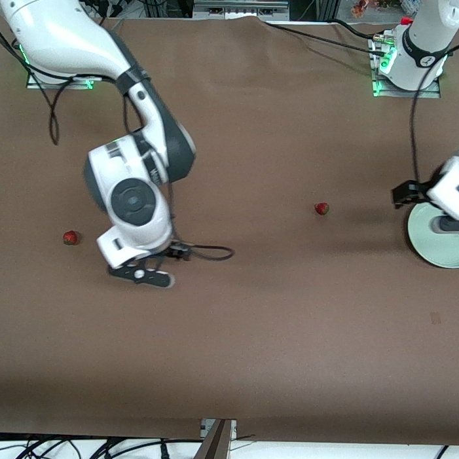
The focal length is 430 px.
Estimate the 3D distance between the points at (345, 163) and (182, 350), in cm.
65.6
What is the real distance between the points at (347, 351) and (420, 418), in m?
0.213
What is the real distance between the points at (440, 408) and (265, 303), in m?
0.462
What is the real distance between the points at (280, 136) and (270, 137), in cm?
3.0
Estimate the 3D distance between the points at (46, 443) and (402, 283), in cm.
91.3
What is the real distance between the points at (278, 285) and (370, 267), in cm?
23.8
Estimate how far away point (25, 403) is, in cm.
97.6
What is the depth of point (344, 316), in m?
1.043
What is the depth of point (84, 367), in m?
1.004
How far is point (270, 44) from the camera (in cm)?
127.0
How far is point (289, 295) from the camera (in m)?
1.059
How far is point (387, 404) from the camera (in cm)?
97.8
